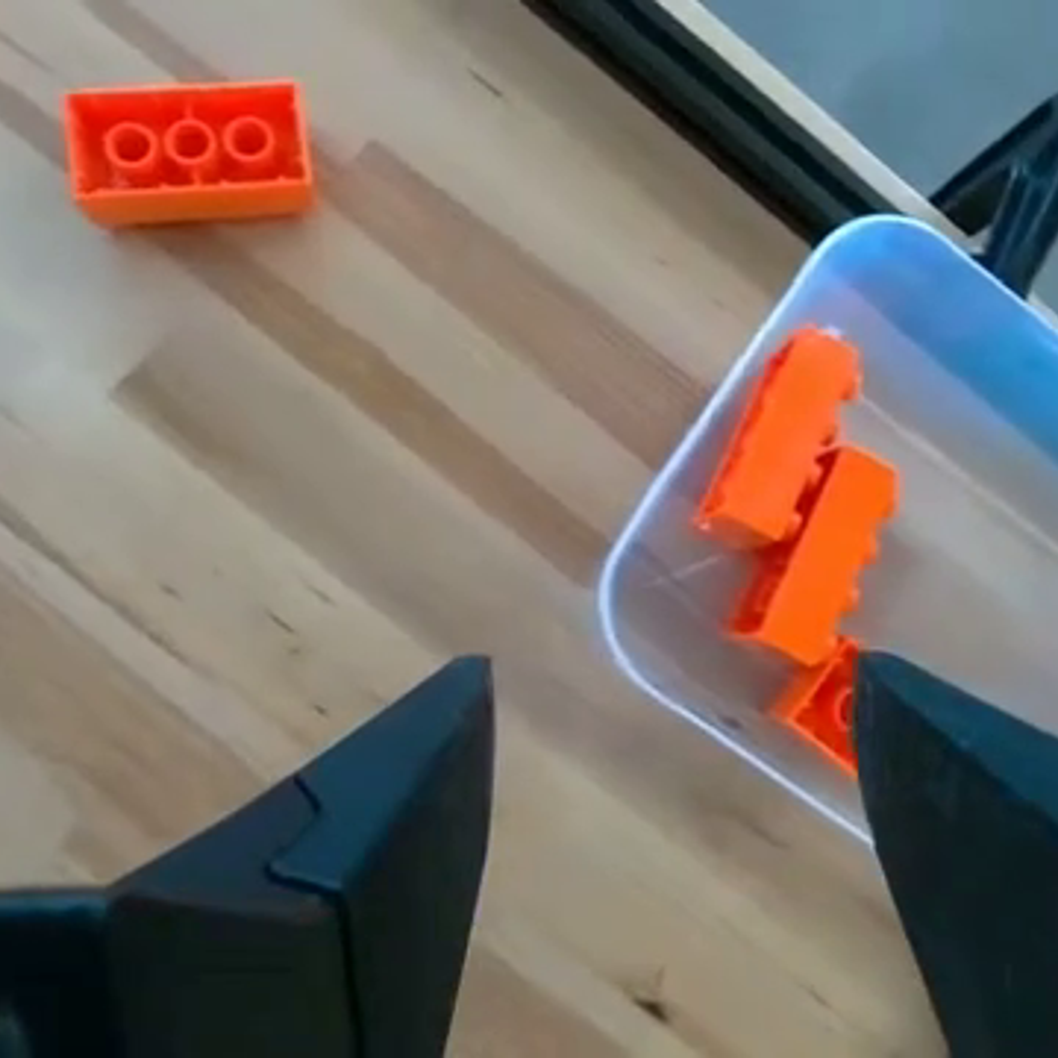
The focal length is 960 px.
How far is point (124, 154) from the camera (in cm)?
27.0
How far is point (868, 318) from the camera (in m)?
0.326
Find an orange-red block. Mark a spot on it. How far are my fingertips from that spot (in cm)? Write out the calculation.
Where the fingertips would meet: pixel (686, 694), depth ~ 10.9 cm
Orange-red block: pixel (186, 151), depth ~ 27.4 cm
Ahead = object depth - fingertip depth = 27.4 - 10.9 = 16.5 cm
Right of the fingertips ~ -12.8 cm
Down from the fingertips ~ -12.9 cm
Total distance = sqrt(ahead**2 + right**2 + down**2) = sqrt(16.5**2 + (-12.8)**2 + (-12.9)**2) = 24.5 cm
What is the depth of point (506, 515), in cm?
29.7
